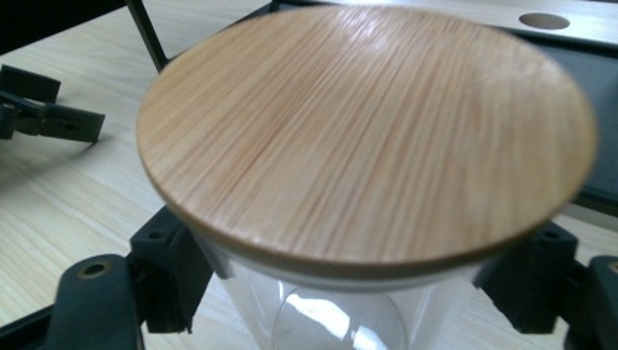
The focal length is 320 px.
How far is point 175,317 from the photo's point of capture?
0.07 meters

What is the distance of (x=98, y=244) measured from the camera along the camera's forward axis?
182 mm

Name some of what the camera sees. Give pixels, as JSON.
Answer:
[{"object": "glass jar", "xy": [343, 321]}]

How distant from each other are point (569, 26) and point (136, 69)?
1.553ft

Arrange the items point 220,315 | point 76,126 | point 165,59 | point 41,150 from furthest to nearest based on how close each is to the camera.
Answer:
point 165,59 > point 41,150 > point 76,126 > point 220,315

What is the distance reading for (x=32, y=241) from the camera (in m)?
0.19

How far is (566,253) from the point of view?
0.06 m

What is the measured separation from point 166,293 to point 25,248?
17.5 cm

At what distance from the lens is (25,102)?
20.3 centimetres

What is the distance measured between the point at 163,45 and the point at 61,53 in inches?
4.99

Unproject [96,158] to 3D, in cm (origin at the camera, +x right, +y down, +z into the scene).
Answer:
(-15.9, -1.2, 23.6)

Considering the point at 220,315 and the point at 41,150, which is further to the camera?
the point at 41,150

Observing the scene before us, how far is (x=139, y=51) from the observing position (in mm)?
366

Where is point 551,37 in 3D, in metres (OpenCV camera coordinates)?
(0.224, -0.126, 0.289)

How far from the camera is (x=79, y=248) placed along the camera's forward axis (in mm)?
180

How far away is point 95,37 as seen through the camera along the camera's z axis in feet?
1.33

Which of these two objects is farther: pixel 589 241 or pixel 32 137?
pixel 32 137

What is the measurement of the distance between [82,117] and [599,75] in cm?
40.2
